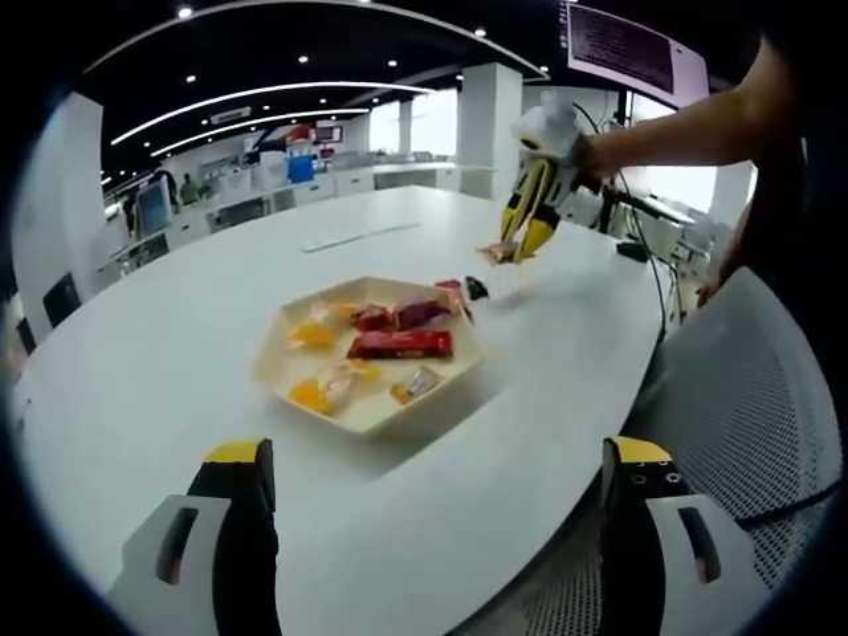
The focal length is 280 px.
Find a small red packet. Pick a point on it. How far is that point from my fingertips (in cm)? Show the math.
Where the fingertips would meet: pixel (429, 430), depth ~ 12.4 cm
Small red packet: pixel (375, 345), depth ~ 25.7 cm
Ahead = object depth - fingertip depth = 25.7 - 12.4 = 13.3 cm
Right of the fingertips ~ -5.3 cm
Down from the fingertips ~ -2.9 cm
Total distance = sqrt(ahead**2 + right**2 + down**2) = sqrt(13.3**2 + (-5.3)**2 + (-2.9)**2) = 14.6 cm
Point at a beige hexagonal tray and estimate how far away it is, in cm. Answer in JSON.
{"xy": [281, 365], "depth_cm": 23.5}
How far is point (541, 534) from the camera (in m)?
0.132
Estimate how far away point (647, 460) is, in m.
0.071
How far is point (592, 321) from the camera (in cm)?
33.1
